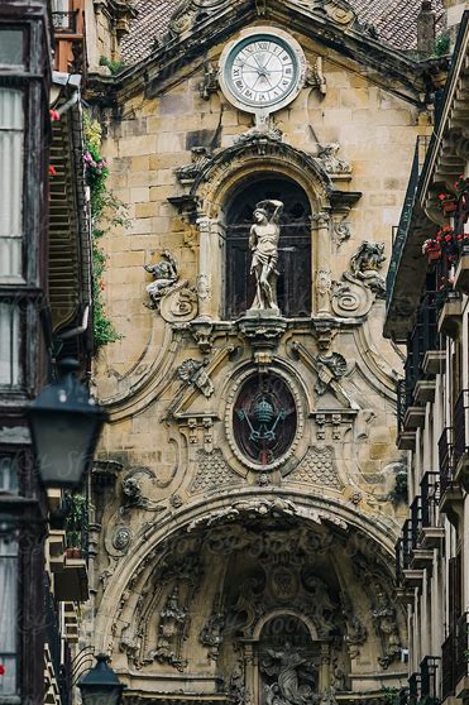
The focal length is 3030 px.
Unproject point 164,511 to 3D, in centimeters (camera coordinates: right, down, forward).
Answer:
(-136, 310, 5927)

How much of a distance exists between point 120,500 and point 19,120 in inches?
1297

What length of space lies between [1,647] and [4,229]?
3654mm

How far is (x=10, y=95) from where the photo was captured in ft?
88.2

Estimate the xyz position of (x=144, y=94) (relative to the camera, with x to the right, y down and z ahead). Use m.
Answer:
(-1.82, -5.24, 61.49)

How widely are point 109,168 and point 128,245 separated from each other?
160cm

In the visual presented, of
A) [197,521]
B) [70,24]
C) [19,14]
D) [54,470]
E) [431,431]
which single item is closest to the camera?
[54,470]

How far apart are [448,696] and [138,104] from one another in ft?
79.3

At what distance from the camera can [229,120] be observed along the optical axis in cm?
6092

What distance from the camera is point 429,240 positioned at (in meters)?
42.2

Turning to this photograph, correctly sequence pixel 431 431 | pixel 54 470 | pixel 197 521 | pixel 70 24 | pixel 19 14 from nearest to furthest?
pixel 54 470, pixel 19 14, pixel 70 24, pixel 431 431, pixel 197 521

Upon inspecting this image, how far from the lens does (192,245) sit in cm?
6043

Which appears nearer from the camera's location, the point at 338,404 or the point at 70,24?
the point at 70,24

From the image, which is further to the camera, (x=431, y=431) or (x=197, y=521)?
(x=197, y=521)

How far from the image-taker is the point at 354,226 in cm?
6030

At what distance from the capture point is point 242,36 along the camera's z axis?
60619 mm

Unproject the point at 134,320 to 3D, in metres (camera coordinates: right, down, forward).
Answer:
(-1.99, -0.64, 60.52)

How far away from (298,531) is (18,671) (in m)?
33.9

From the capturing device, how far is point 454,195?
40.7 meters

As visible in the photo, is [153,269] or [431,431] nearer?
[431,431]

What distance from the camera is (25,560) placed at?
86.4ft

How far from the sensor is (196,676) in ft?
199

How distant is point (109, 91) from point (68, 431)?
142 feet
